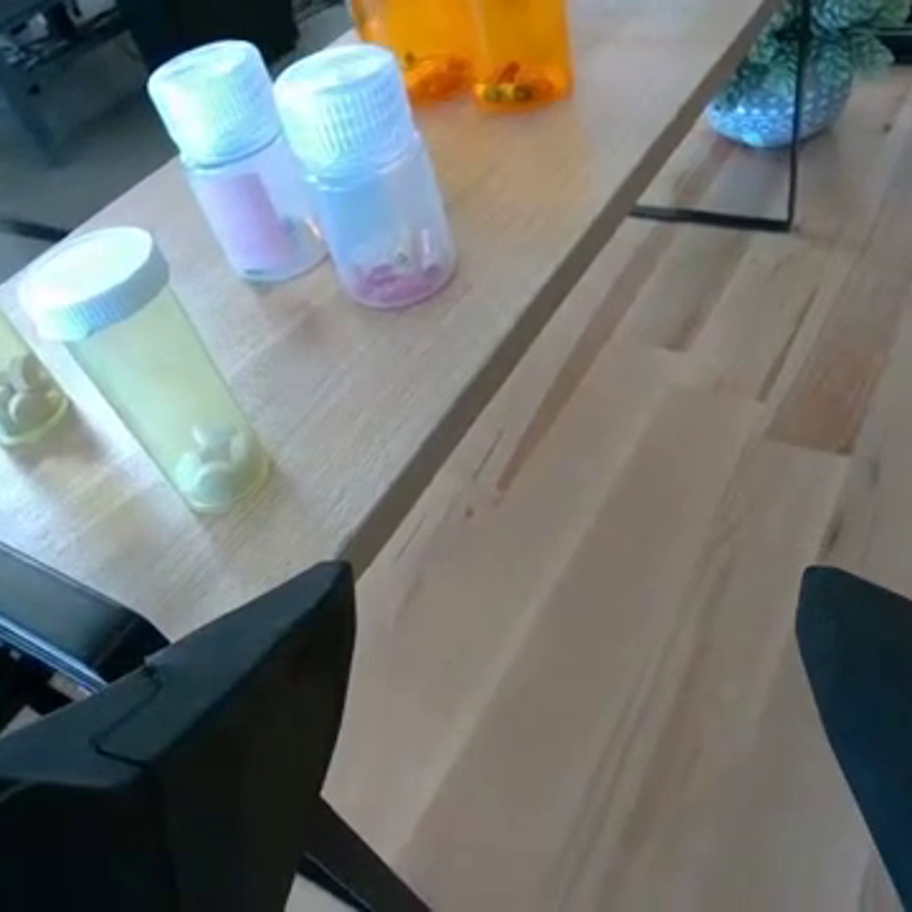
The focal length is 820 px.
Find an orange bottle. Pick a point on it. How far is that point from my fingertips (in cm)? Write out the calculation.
Where the fingertips would meet: pixel (595, 606), depth ~ 11.0 cm
Orange bottle: pixel (528, 72), depth ~ 29.9 cm
Forward = object depth - fingertip depth = 29.9 - 11.0 = 18.9 cm
Right of the fingertips ~ -0.7 cm
Down from the fingertips ~ -16.2 cm
Straight-line distance = sqrt(forward**2 + right**2 + down**2) = sqrt(18.9**2 + (-0.7)**2 + (-16.2)**2) = 24.9 cm
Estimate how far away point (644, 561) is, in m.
0.33
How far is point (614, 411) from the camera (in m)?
0.39
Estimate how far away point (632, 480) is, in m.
0.36
